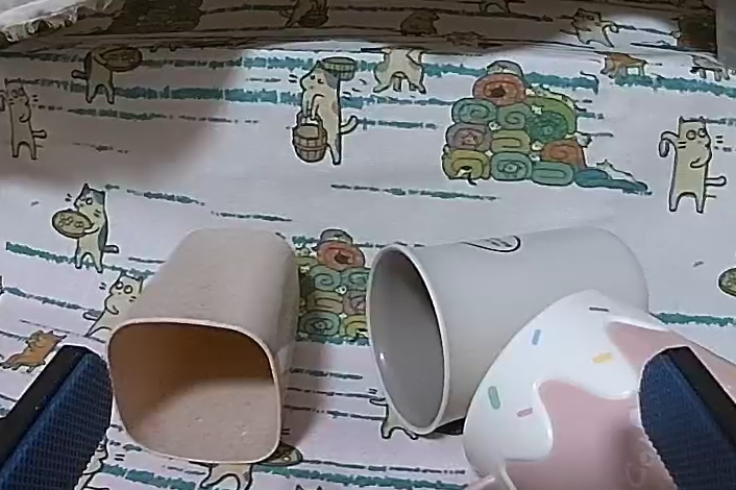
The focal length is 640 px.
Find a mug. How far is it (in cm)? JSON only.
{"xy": [443, 311], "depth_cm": 23.3}
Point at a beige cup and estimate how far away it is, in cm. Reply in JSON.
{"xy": [200, 353], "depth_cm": 29.1}
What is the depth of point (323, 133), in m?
0.335
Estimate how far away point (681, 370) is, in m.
0.095
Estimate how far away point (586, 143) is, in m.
0.320
